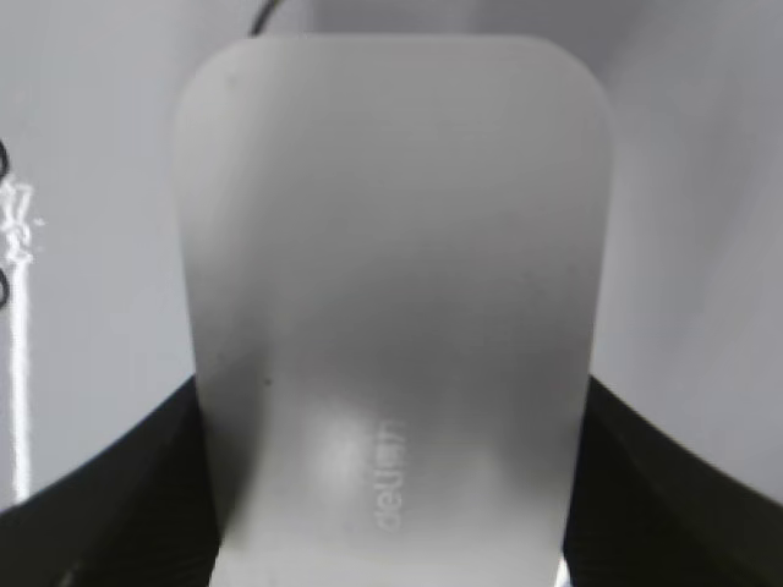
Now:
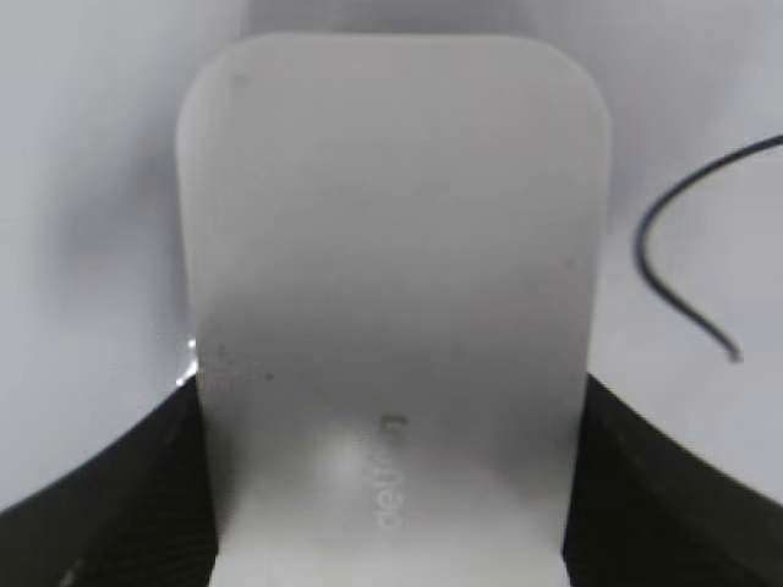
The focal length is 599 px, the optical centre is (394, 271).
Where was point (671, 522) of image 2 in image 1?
on the gripper
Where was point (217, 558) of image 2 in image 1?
moved
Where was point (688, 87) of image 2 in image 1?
out of view
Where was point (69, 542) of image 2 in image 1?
on the gripper
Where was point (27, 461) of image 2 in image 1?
out of view
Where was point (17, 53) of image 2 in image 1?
out of view
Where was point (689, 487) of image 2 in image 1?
on the gripper
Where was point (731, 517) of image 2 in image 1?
on the gripper
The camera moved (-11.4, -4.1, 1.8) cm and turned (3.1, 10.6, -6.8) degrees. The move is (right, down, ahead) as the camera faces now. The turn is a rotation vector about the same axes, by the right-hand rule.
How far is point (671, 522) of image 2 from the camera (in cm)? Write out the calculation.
Match in image 1: it moves with the camera, so can't triangulate
Estimated depth ~ 6.6 cm
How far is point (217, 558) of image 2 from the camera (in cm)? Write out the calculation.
Match in image 1: it moved, so can't triangulate
Estimated depth ~ 10.3 cm
